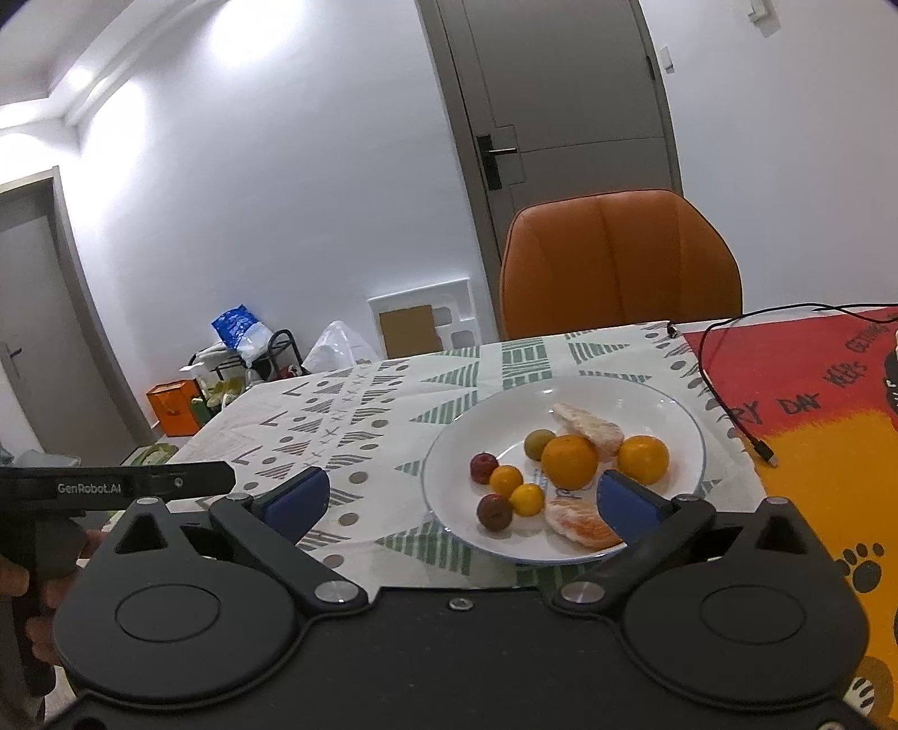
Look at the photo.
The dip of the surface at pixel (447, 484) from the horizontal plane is 45 deg.
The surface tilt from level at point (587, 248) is 70 deg.
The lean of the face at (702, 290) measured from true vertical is 16 deg.
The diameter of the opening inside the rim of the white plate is 19.3 centimeters.
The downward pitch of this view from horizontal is 25 deg.
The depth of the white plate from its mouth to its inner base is 3.4 centimeters.
